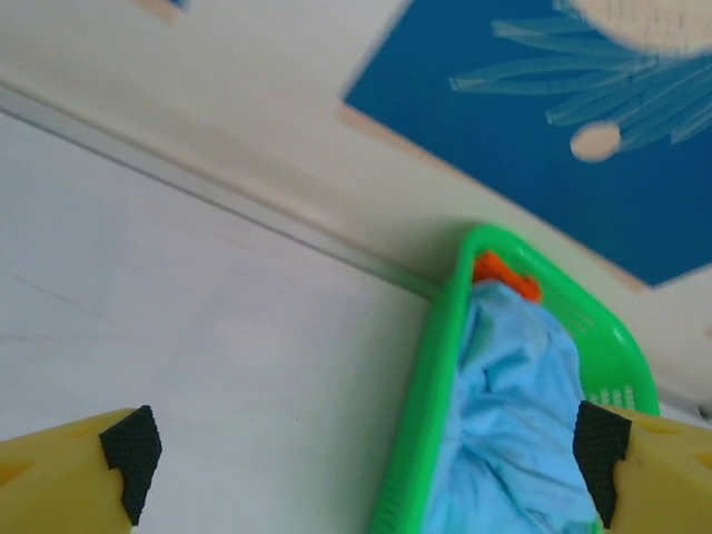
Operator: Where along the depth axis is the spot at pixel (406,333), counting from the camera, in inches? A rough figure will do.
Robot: That's 17 in.
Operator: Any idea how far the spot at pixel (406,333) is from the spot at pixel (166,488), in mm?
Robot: I get 247 mm.
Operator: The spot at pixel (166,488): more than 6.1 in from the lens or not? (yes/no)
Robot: yes
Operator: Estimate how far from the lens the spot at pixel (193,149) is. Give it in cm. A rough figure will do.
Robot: Roughly 38 cm from the viewpoint.
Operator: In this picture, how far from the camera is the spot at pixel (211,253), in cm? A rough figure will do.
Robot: 36 cm or so.
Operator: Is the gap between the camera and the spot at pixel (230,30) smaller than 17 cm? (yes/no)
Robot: no
